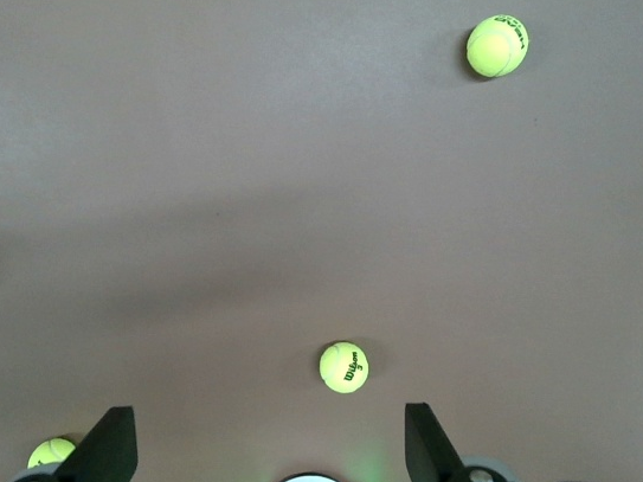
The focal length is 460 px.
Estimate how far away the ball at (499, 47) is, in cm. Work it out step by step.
Physical size ≈ 6.5 cm
Edge pixels: (477, 25), (517, 65)
Size in pixels = √((517 − 477)² + (65 − 25)²) = 57 px
Distance from the camera = focal length × physical size ÷ size in pixels = 460 × 6.5 ÷ 57 = 52.5 cm
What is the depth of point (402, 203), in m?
0.614
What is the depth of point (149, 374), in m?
0.683
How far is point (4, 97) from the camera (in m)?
0.575
